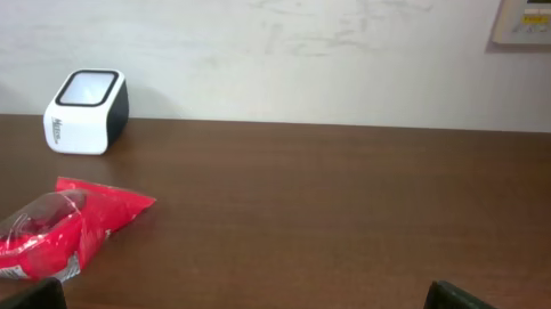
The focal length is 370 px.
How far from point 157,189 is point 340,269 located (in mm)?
231

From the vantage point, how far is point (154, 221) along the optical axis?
38.3cm

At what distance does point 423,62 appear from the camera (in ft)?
1.93

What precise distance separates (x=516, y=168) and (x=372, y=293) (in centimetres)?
34.3

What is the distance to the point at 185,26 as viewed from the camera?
55.9 centimetres

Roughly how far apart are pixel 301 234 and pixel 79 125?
1.092 ft

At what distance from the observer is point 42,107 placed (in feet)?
2.03

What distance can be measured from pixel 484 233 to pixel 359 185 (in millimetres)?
139

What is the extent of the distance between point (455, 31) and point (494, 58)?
0.08 meters

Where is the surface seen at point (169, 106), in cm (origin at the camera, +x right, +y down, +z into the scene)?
(-18.1, -8.1, 61.9)

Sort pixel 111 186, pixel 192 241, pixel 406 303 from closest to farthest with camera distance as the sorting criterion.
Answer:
pixel 406 303, pixel 192 241, pixel 111 186

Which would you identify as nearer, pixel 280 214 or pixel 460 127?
pixel 280 214

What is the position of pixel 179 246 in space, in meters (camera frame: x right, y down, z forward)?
(-0.094, 0.090, 0.352)

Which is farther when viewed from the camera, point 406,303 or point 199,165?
point 199,165

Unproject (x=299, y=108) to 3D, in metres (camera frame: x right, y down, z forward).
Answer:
(0.038, -0.075, 0.623)

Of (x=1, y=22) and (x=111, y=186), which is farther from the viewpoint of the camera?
(x=1, y=22)

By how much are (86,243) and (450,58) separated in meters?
0.56

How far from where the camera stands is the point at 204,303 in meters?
0.29

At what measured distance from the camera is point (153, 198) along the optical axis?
394 mm

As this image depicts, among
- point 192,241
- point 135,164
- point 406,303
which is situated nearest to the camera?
point 406,303

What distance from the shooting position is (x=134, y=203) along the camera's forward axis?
1.201 ft

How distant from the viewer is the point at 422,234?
0.39 m

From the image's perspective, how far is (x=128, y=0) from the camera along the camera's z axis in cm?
53.9
